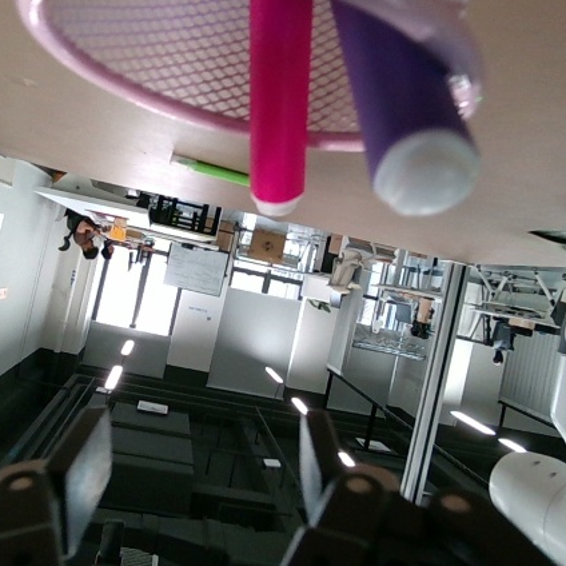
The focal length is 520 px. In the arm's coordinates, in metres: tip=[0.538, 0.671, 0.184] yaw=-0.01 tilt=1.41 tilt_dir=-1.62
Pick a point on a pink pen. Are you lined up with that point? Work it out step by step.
Pink pen: pixel (280, 4)
Spot straight below the gripper: (271, 152)
Error right in the image ≈ -0.006 m
Error up in the image ≈ 0.023 m
Image right, in the arm's axes = (cos(yaw), sin(yaw)) = (cos(-0.01), sin(-0.01)) = (1.000, -0.010)
Image up, in the arm's axes = (-sin(yaw), cos(yaw)) = (0.010, 1.000)
Move = error right × image right + error up × image up = -0.006 × (1.000, -0.010) + 0.023 × (0.010, 1.000) = (-0.006, 0.023) m
New position = tip + move = (0.538, 0.671) + (-0.006, 0.023) = (0.532, 0.694) m
Length of the move = √((-0.006)² + 0.023²) = 0.024 m
Lined up (within 0.02 m)? 0.024 ≥ 0.02, so no
